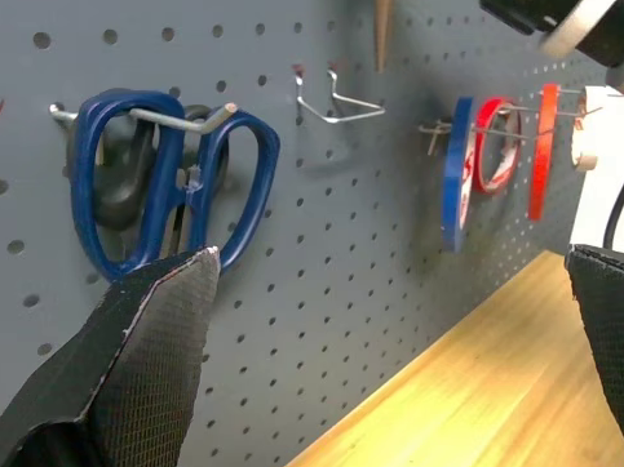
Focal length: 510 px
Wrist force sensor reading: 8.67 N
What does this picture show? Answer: A gripper is in front of a grey pegboard with blue-handled scissors and rolls of tape hanging on hooks above a wooden surface.
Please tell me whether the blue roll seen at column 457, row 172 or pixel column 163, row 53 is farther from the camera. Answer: That's the blue roll seen at column 457, row 172.
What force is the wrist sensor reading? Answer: The wrist force sensor reads 8.67 N.
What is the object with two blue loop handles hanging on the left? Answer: A pair of scissors
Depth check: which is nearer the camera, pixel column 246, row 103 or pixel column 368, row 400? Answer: Pixel column 246, row 103 is the nearer one.
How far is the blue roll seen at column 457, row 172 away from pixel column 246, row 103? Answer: Estimated: 5.6 inches.
